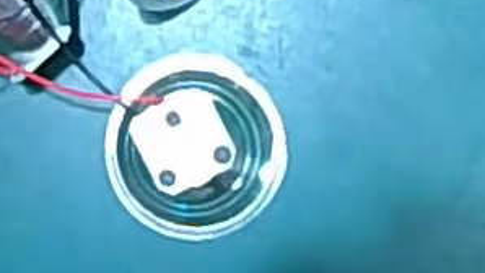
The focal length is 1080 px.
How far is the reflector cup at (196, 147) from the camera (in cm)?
25.8
